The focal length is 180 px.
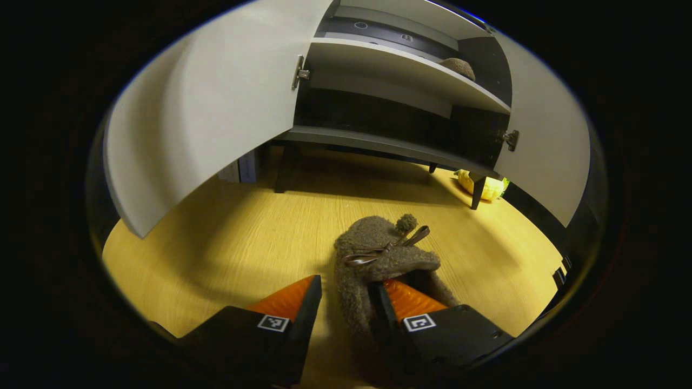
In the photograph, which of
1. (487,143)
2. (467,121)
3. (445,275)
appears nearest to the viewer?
(445,275)

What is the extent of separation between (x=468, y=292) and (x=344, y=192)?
1.011 feet

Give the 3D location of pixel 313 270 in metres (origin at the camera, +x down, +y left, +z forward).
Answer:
(0.096, 0.036, 0.179)

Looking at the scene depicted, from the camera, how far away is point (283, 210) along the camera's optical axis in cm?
26.9

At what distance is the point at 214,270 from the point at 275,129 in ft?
0.67

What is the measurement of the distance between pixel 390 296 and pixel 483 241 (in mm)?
301

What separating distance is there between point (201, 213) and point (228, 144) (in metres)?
0.22

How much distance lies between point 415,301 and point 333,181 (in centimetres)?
33.2

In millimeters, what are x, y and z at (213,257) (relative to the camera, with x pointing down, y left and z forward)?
(86, 164, 156)

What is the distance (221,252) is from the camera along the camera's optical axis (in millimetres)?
169

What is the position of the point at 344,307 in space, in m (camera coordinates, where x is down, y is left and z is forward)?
(0.106, 0.001, 0.119)

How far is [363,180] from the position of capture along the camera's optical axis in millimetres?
418

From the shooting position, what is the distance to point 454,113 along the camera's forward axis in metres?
0.45

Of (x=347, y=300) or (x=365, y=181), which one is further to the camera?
(x=365, y=181)

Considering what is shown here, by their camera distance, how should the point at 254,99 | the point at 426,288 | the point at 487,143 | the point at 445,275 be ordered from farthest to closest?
the point at 487,143 → the point at 445,275 → the point at 426,288 → the point at 254,99

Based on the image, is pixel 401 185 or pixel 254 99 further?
pixel 401 185

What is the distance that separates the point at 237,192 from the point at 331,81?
450 mm

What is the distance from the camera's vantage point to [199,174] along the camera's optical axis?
0.213 feet

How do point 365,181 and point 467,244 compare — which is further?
point 365,181

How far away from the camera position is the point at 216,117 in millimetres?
66

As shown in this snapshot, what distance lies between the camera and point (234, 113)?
3.28 inches

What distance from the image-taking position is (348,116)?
0.49 metres

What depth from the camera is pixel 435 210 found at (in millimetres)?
344
